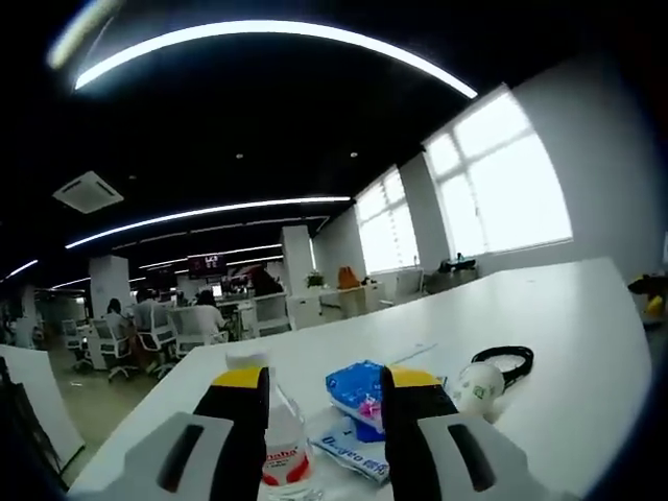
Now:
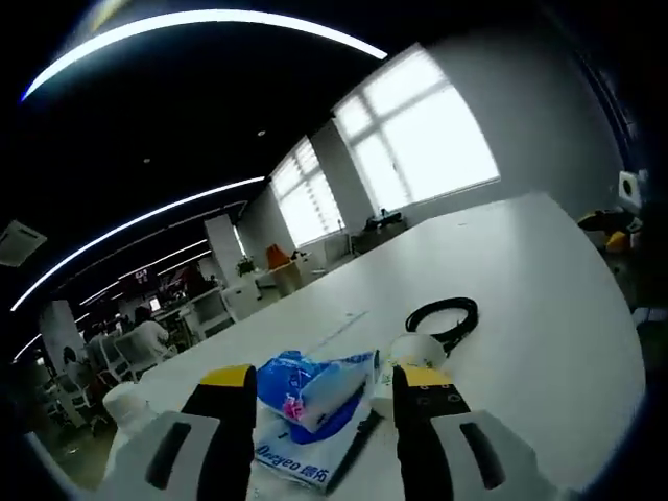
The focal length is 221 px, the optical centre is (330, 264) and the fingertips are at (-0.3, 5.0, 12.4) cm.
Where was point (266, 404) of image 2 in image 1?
[339, 402]
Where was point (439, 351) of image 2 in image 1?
[499, 386]
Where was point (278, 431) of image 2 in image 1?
[344, 427]
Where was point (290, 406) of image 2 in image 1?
[368, 406]
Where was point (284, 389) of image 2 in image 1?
[365, 391]
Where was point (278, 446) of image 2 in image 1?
[342, 440]
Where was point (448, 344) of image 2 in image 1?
[506, 383]
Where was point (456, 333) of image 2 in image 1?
[512, 375]
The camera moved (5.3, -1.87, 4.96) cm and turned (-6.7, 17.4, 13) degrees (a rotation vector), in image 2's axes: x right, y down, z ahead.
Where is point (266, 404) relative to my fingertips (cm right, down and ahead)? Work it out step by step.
Same point in image 1: (339, 402)
Lens distortion: too large to triangulate
Depth by eye ≈ 23.5 cm
Right of the camera ≈ -8.3 cm
Down from the camera ≈ 18.1 cm
From the fingertips = (right, down, depth) - fingertips = (-8.3, 18.1, 23.5) - (-0.3, 5.0, 12.4) = (-8.0, 13.1, 11.1) cm
If I closed now, would that point be between the fingertips? no
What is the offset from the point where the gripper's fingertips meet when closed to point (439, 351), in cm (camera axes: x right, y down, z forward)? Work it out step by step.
Same point in image 1: (499, 386)
Lens distortion: too large to triangulate
Depth by eye ≈ 21.4 cm
Right of the camera ≈ 12.3 cm
Down from the camera ≈ 9.9 cm
From the fingertips = (right, down, depth) - fingertips = (12.3, 9.9, 21.4) - (-0.3, 5.0, 12.4) = (12.6, 4.9, 9.0) cm
If I closed now, would that point be between the fingertips? no
